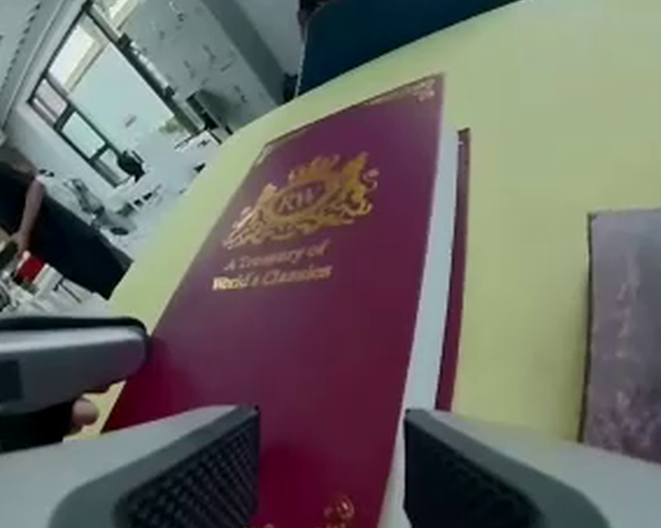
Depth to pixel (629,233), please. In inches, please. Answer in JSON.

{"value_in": 4.1}

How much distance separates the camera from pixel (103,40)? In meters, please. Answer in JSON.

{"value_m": 3.301}

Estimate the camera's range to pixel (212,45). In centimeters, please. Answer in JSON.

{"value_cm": 256.6}

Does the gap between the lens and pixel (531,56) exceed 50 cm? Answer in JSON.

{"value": false}

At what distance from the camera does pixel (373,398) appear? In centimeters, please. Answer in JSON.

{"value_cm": 11.1}

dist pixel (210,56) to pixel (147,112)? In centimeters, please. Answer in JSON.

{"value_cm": 200.4}

